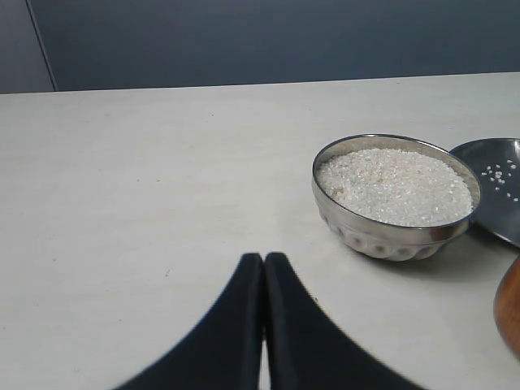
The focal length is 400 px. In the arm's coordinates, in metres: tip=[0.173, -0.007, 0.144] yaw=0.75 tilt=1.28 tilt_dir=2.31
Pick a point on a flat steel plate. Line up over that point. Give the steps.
Flat steel plate: pixel (493, 183)
Going straight down, the gripper lands: below the picture
Offset right in the picture ≈ 0.249 m
Offset up in the picture ≈ 0.257 m
Picture right, in the arm's axes = (cos(yaw), sin(yaw)) = (cos(0.75), sin(0.75)) = (0.732, 0.682)
Picture up, in the arm's axes = (-sin(yaw), cos(yaw)) = (-0.682, 0.732)
Move = offset right · picture right + offset up · picture up = 0.249 · (0.732, 0.682) + 0.257 · (-0.682, 0.732) = (0.007, 0.358) m
Target = tip + move = (0.173, -0.007) + (0.007, 0.358) = (0.180, 0.351) m
Distance to move = √(0.007² + 0.358²) = 0.358 m
Lined up before moving (within 0.02 m)? 0.358 ≥ 0.02, so no
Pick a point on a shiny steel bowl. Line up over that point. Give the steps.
Shiny steel bowl: pixel (396, 196)
Going straight down, the gripper lands: below the picture
Offset right in the picture ≈ 0.115 m
Offset up in the picture ≈ 0.178 m
Picture right, in the arm's axes = (cos(yaw), sin(yaw)) = (cos(0.75), sin(0.75)) = (0.732, 0.682)
Picture up, in the arm's axes = (-sin(yaw), cos(yaw)) = (-0.682, 0.732)
Move = offset right · picture right + offset up · picture up = 0.115 · (0.732, 0.682) + 0.178 · (-0.682, 0.732) = (-0.037, 0.209) m
Target = tip + move = (0.173, -0.007) + (-0.037, 0.209) = (0.136, 0.202) m
Distance to move = √((-0.037)² + 0.209²) = 0.212 m
Lined up before moving (within 0.02 m)? 0.212 ≥ 0.02, so no
